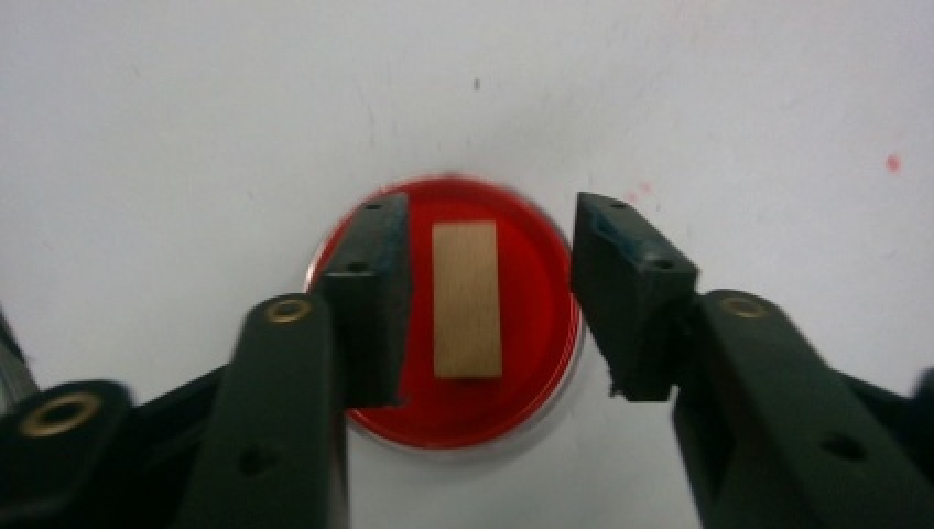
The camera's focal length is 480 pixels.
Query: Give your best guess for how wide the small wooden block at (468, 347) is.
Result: 0.6 in
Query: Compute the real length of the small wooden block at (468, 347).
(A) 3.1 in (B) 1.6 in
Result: B
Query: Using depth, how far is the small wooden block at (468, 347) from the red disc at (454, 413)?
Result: 0.7 in
